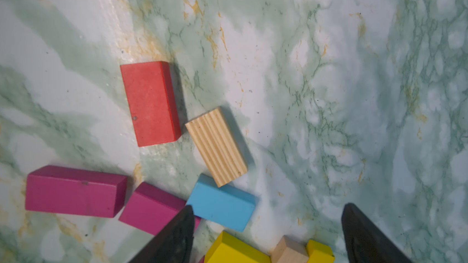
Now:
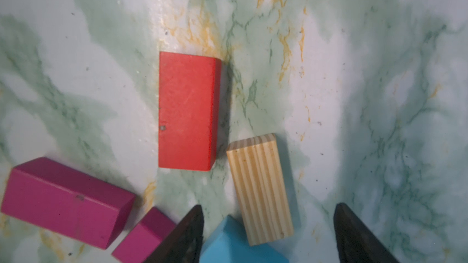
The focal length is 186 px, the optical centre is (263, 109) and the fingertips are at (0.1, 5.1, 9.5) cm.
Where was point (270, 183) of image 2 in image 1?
[222, 139]
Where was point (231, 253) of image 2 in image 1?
[207, 195]
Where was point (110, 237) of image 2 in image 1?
[115, 207]
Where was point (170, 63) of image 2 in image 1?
[129, 71]
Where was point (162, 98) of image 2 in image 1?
[129, 97]
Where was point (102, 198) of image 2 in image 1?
[102, 181]
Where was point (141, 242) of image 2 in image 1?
[140, 205]
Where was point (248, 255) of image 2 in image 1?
[219, 194]
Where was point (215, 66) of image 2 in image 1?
[163, 66]
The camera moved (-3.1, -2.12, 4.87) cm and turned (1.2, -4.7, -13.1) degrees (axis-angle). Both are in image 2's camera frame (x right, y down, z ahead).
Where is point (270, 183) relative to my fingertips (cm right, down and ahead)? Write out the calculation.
In image 1: (222, 139)
Lens distortion: small
Corrected for the turn = (222, 139) rotated by (-1.2, 4.7, 13.1) degrees = (231, 134)
Disparity in y = 134 - 183 = -49 px
Pixels from centre = 134 - 109 = 25 px
Depth = (focal length * move down - pixels from centre * move ahead) / disparity = (186 * (-2.12) - 25 * 4.87) / (-49) = (-394.32 - 121.75) / (-49) = -516.07 / (-49) = 10.5 cm
Right of the camera ~ 0.4 cm
Down from the camera ~ 3.9 cm
From the fingertips = (right, down, depth) - fingertips = (0.4, 3.9, 10.5) - (0.1, 5.1, 9.5) = (0.3, -1.2, 1.0) cm
Between the fingers? maybe
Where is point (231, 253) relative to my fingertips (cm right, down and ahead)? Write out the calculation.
In image 1: (207, 195)
Lens distortion: small
Corrected for the turn = (207, 195) rotated by (-1.2, 4.7, 13.1) degrees = (205, 184)
Disparity in y = 184 - 253 = -69 px
Pixels from centre = 184 - 109 = 75 px
Depth = (focal length * move down - pixels from centre * move ahead) / disparity = (186 * (-2.12) - 75 * 4.87) / (-69) = (-394.32 - 365.25) / (-69) = -759.57 / (-69) = 11.0 cm
Right of the camera ~ -1.9 cm
Down from the camera ~ 8.0 cm
From the fingertips = (right, down, depth) - fingertips = (-1.9, 8.0, 11.0) - (0.1, 5.1, 9.5) = (-2.0, 2.9, 1.5) cm
Between the fingers? no
